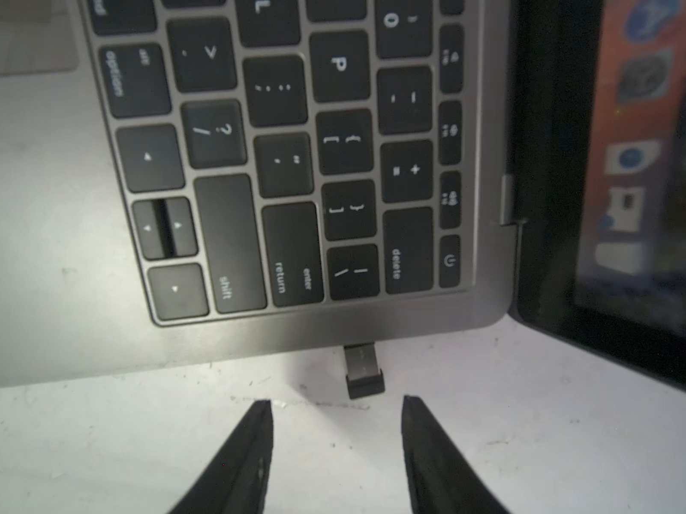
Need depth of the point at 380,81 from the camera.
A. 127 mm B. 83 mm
B
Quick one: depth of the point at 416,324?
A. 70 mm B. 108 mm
B
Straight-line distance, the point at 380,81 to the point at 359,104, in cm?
0.8 cm.
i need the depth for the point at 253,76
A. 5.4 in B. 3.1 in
B
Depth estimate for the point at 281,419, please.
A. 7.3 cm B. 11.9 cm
B
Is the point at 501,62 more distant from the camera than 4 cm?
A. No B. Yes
B
